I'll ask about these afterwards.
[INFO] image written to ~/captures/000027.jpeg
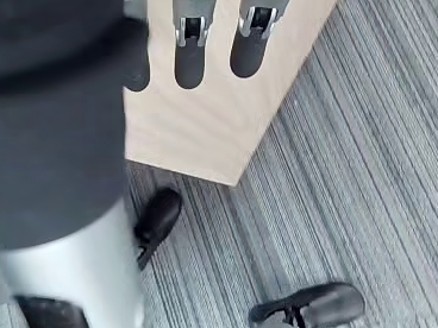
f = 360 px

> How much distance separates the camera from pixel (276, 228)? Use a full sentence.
Relative to the camera, pixel (276, 228) sits at a depth of 70.4 cm.
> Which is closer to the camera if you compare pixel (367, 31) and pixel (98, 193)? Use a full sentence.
Checking pixel (367, 31) against pixel (98, 193), the one with less depth is pixel (98, 193).
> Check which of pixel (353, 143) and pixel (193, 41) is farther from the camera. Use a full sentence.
In terms of distance to the camera, between pixel (353, 143) and pixel (193, 41) the larger belongs to pixel (353, 143).
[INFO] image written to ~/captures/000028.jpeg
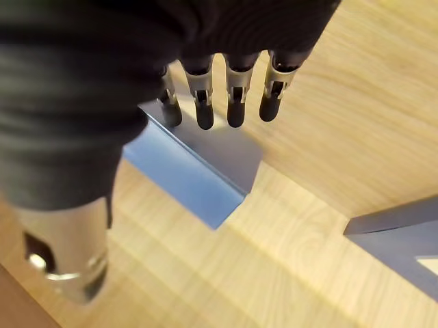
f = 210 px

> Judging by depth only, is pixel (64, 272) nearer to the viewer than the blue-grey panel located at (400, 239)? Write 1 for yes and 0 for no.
1
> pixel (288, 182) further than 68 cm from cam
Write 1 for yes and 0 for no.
0
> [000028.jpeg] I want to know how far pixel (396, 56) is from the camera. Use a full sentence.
The z-distance from the camera to pixel (396, 56) is 14.1 cm.
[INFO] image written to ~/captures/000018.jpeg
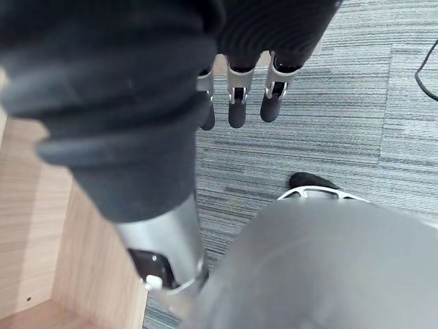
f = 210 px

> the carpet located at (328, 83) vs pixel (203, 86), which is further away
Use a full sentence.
Checking the carpet located at (328, 83) against pixel (203, 86), the farther from the camera turns out to be the carpet located at (328, 83).
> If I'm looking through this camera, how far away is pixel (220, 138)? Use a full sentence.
The distance between the lens and pixel (220, 138) is 67.6 cm.
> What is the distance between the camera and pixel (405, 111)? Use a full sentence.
The depth of pixel (405, 111) is 50.6 cm.
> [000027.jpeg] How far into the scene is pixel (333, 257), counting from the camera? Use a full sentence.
The camera sees pixel (333, 257) at a depth of 67.8 cm.
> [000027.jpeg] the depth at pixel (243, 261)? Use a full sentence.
Relative to the camera, pixel (243, 261) sits at a depth of 70.6 cm.
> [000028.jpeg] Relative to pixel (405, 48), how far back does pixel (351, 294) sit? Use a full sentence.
The additional distance from the camera to pixel (351, 294), beyond pixel (405, 48), is 22.9 cm.
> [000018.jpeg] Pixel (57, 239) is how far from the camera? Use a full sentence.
The distance from the camera to pixel (57, 239) is 73.2 cm.
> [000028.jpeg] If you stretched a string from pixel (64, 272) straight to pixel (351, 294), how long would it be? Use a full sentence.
A straight line from pixel (64, 272) to pixel (351, 294) would be 46.5 cm long.
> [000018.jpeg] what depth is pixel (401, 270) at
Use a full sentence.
The camera sees pixel (401, 270) at a depth of 8.7 cm.
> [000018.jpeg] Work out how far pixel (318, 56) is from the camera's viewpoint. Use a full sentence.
From where the picture was taken, pixel (318, 56) is about 59.0 cm away.
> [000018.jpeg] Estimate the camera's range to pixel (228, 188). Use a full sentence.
The depth at pixel (228, 188) is 64.9 cm.
